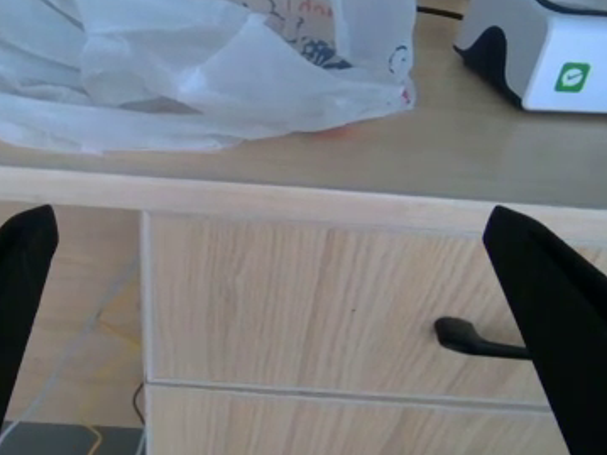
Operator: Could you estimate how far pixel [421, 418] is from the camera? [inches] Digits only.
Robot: 14.6
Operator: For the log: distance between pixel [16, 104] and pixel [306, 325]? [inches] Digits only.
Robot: 7.4
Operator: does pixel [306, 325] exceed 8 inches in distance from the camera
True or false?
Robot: true
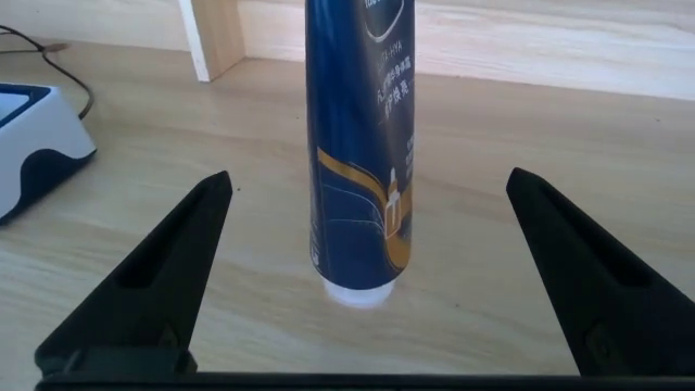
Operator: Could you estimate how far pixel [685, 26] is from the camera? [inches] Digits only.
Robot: 14.5
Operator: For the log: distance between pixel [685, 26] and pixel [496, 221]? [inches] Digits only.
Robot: 13.0
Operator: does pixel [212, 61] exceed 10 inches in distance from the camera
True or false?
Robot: true
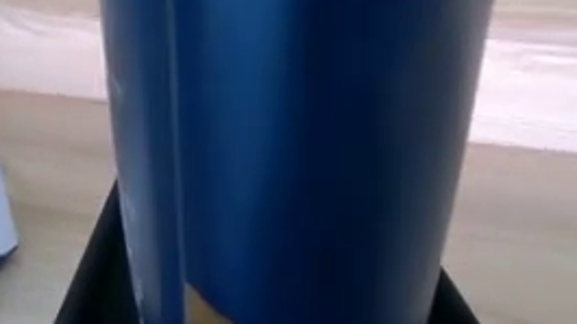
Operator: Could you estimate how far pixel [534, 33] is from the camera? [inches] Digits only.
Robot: 22.3
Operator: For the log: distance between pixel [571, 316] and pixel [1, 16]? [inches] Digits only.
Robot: 24.6
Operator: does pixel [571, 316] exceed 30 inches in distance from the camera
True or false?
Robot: false
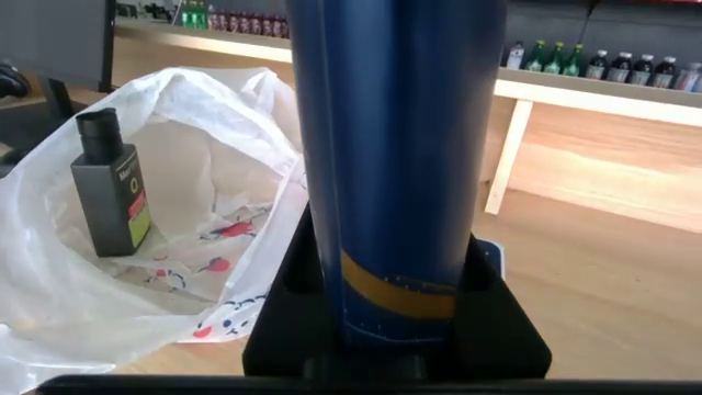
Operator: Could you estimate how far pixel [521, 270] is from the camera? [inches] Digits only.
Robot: 15.4
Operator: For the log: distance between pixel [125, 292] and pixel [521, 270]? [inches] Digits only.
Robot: 15.1
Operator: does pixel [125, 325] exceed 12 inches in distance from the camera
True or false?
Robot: false
